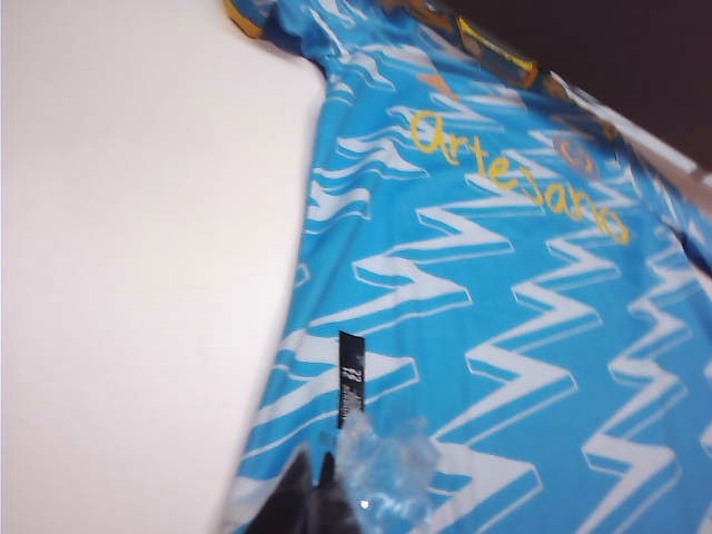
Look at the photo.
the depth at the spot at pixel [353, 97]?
approx. 41.9 centimeters
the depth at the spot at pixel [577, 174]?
approx. 57.3 centimeters
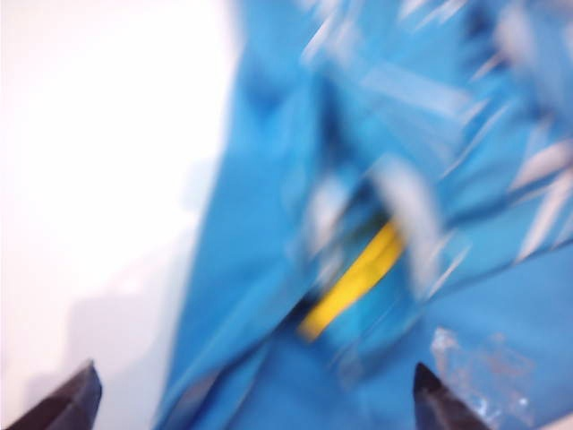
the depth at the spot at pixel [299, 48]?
approx. 22.1 centimeters
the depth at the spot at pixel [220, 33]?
approx. 22.0 centimeters
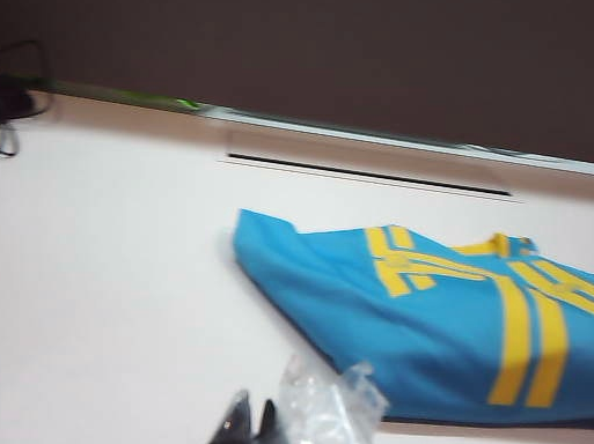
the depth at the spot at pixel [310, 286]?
approx. 36.5 centimeters
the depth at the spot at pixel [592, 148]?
approx. 79.4 centimeters
